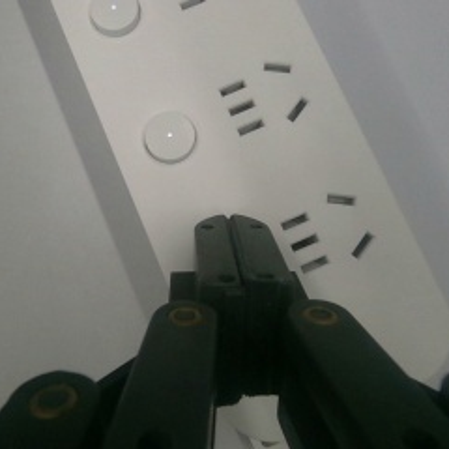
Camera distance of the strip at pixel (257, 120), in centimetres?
Approximately 11.6 cm.
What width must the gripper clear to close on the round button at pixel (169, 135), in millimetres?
Approximately 14 mm.
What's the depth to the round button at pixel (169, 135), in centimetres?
Approximately 11.5 cm.
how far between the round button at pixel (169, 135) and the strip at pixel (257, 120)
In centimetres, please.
Approximately 2.6 cm.
